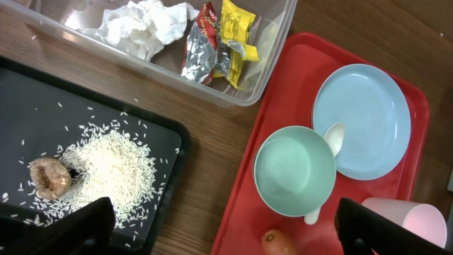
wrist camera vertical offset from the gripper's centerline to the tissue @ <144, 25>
Up: 6.2 cm.

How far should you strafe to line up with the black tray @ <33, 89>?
Left: 24.1 cm.

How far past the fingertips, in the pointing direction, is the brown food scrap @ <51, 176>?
Approx. 13.9 cm.

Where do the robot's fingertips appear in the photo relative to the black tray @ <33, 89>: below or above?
Below.

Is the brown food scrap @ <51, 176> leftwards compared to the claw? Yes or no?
Yes.

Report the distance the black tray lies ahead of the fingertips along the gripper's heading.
Approx. 20.4 cm.

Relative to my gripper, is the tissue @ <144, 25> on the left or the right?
Left.

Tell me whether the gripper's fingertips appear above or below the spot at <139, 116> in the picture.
Below.

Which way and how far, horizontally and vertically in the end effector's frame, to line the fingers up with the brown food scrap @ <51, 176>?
Left: 20.2 cm; down: 9.4 cm.

